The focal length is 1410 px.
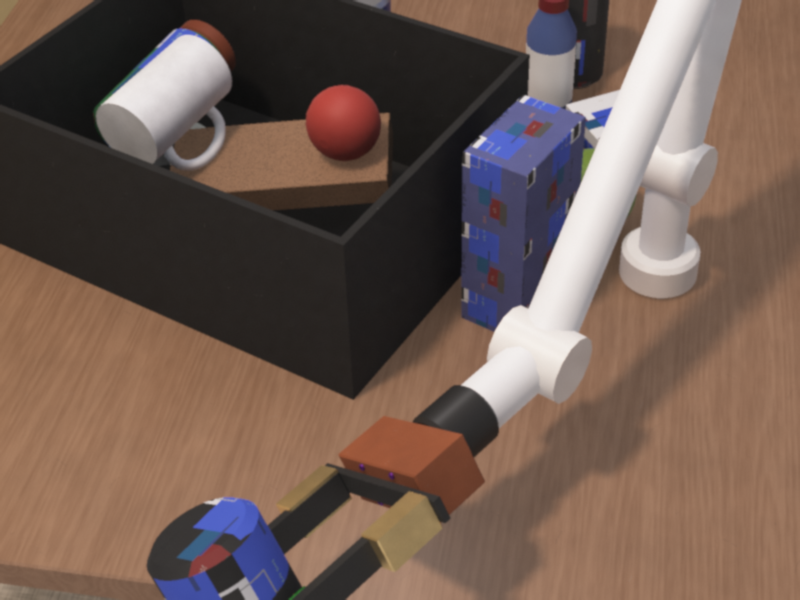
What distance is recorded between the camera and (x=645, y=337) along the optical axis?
4.022 ft

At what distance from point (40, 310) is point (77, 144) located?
178 mm

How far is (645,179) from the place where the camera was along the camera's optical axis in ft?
3.912

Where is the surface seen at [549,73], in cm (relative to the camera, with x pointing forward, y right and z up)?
(142.4, 15.1, 22.8)

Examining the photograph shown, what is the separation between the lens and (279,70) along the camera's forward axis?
1425 millimetres

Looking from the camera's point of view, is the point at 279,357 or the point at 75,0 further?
the point at 75,0

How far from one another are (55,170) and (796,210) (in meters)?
0.688

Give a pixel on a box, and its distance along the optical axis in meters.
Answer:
(516, 205), 1.126 meters

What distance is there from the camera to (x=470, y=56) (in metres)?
1.278

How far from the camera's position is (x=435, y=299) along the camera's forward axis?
1.257 meters

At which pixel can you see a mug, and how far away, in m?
(168, 104), 1.224 m

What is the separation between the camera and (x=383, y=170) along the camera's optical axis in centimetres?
125.7

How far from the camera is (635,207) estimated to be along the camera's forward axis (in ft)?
4.452

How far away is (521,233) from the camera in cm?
114.1

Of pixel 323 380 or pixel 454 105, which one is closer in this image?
pixel 323 380

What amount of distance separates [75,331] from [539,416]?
416mm

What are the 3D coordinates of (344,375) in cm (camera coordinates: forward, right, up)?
(116.5, -4.6, -6.2)

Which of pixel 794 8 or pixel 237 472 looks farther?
pixel 794 8

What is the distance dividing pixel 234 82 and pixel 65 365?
399 millimetres
